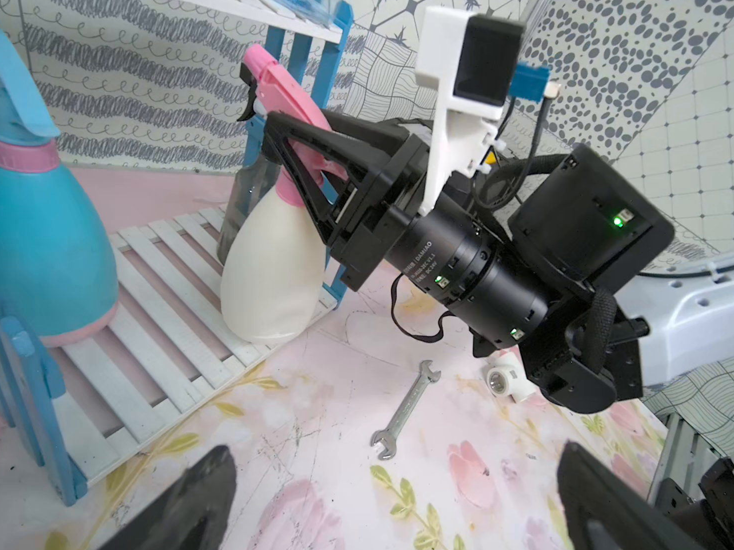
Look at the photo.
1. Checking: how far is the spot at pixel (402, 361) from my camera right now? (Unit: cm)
44.4
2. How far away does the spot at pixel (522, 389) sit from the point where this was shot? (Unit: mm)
452
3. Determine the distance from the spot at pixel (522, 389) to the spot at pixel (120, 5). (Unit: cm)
66.3
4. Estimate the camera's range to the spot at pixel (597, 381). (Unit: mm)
203
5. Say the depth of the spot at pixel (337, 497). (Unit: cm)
30.7
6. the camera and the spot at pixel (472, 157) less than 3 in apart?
No.
